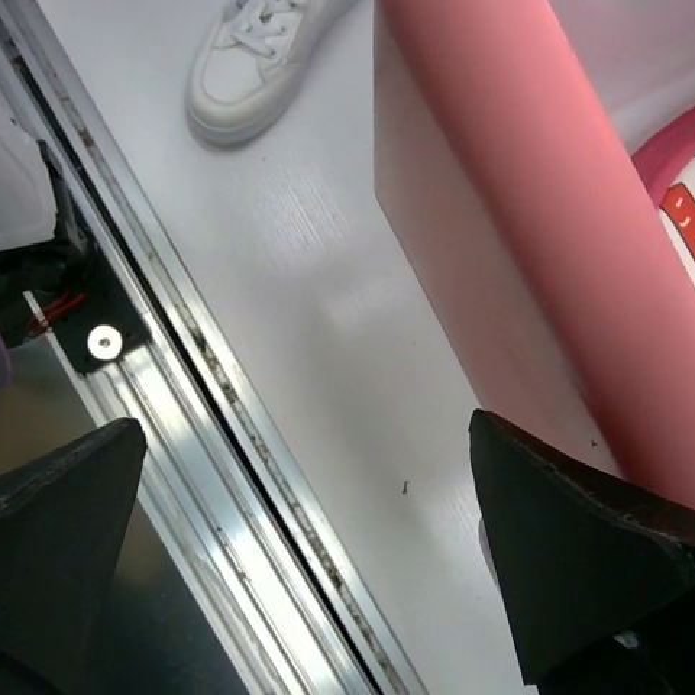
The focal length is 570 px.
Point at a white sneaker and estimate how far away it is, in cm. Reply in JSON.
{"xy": [254, 58], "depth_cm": 45.7}
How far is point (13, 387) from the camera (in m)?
0.48
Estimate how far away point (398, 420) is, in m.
0.50
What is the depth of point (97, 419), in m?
0.49
